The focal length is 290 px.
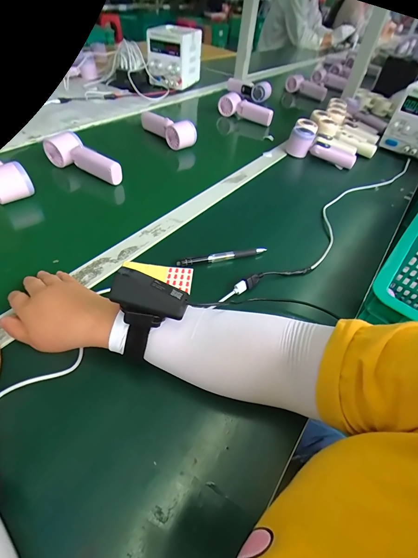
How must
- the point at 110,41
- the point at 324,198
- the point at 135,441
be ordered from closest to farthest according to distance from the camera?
the point at 135,441
the point at 324,198
the point at 110,41

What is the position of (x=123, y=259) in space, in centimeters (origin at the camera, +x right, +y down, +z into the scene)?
(-12.3, -2.8, 41.5)

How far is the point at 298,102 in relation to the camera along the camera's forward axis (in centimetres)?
120.2

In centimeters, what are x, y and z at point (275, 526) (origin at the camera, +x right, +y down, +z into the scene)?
(4.6, 17.2, 20.0)

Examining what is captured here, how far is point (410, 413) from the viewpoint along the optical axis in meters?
0.18

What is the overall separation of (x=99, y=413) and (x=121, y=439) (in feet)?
0.11

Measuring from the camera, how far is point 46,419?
27.6 centimetres

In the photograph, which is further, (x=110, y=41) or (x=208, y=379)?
(x=110, y=41)

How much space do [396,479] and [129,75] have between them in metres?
1.14

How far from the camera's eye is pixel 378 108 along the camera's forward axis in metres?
1.03

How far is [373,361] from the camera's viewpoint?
0.682 ft

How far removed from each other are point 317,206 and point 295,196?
49 millimetres

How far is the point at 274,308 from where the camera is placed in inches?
15.04

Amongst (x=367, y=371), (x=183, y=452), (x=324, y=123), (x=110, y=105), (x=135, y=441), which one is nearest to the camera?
(x=367, y=371)

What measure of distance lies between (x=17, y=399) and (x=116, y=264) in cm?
19.7

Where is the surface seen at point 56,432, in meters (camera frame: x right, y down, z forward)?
(-0.146, 0.147, 0.275)

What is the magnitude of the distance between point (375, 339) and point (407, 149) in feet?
2.49

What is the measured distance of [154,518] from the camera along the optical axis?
0.748ft

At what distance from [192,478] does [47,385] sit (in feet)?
0.55

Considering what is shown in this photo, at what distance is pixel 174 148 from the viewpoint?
0.69 meters

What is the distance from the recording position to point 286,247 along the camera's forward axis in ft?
1.90
